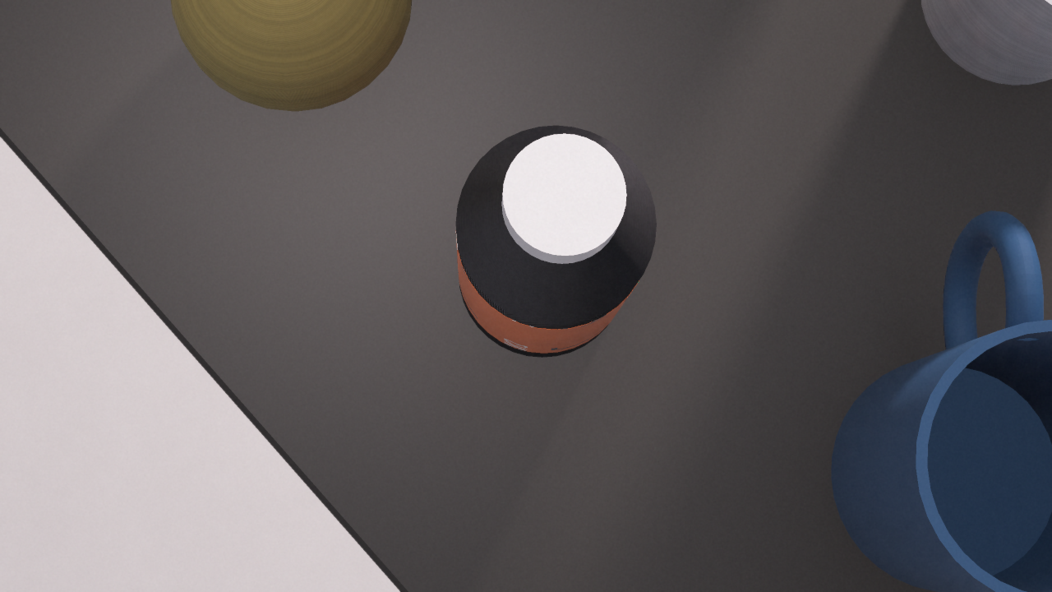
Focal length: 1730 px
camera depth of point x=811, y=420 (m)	0.550
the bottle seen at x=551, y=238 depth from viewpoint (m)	0.417
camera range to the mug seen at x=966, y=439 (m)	0.546
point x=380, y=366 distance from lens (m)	0.548
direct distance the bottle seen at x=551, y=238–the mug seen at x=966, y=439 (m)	0.195
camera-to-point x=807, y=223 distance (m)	0.558
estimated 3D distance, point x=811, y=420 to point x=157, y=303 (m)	0.211
